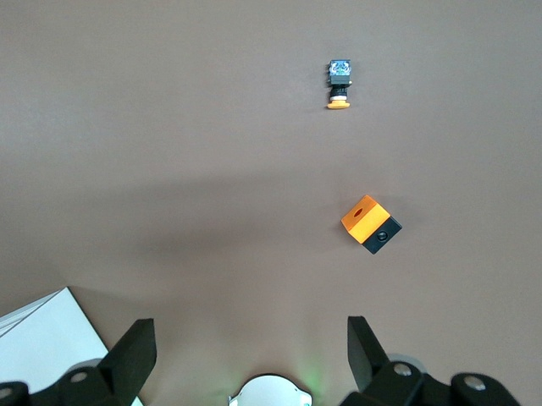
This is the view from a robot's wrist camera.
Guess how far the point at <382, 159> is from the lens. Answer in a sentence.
From where the picture was taken, the point at <382, 159> is about 618 mm away.

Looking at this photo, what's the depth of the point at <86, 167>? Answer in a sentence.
The distance between the lens and the point at <86, 167> is 631 mm.

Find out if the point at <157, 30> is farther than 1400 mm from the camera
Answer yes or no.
no

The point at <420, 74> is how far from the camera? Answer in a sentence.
Relative to the camera, the point at <420, 74> sits at a depth of 580 mm.

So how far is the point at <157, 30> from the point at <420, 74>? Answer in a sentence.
Measured point to point, the point at <157, 30> and the point at <420, 74> are 471 mm apart.

